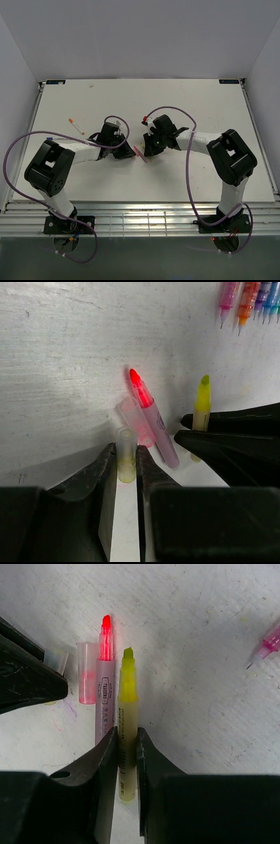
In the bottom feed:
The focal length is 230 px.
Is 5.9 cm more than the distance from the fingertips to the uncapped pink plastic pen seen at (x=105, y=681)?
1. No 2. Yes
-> 2. Yes
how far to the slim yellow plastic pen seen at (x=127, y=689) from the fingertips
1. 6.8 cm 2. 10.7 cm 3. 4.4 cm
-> 3. 4.4 cm
